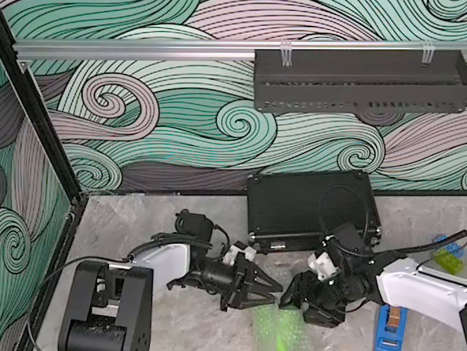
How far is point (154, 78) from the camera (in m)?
1.048
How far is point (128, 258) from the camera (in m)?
0.643
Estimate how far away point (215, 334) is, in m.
0.991
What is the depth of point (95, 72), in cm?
103.4
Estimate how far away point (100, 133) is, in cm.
115.5
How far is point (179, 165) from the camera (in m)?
1.234
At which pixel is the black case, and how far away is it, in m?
(313, 221), 0.816 m
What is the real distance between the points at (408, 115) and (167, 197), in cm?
61.7
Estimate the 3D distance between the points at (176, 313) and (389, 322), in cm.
43.2
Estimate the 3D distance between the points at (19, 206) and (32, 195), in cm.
6.1
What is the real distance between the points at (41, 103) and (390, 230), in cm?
83.3
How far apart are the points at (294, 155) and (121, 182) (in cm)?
45.0
